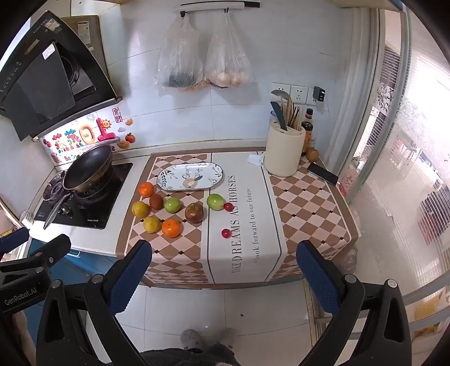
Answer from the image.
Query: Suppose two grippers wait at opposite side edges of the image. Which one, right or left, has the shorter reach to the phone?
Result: right
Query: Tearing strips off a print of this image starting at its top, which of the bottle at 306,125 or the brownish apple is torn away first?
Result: the bottle
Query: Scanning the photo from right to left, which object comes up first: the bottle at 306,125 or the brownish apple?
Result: the bottle
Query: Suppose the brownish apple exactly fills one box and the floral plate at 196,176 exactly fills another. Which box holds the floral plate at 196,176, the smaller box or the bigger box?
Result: the bigger box
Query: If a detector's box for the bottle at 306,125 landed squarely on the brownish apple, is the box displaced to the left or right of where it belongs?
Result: left
